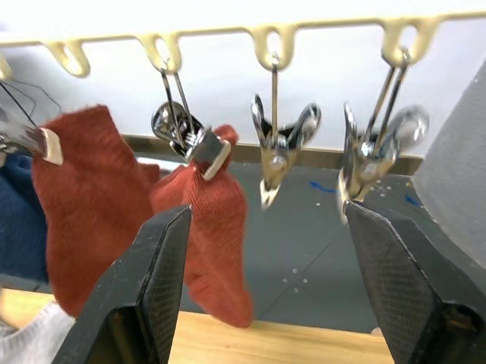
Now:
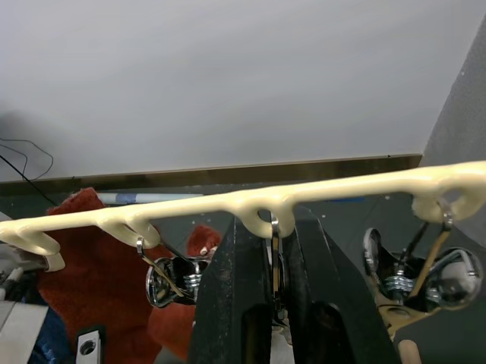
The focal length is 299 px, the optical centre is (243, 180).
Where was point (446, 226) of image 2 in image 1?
on the gripper
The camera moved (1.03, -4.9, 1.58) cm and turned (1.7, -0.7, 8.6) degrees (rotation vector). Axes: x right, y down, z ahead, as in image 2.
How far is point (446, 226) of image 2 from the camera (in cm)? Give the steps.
In image 1: it moves with the camera, so can't triangulate
Depth by eye ~ 7.2 cm
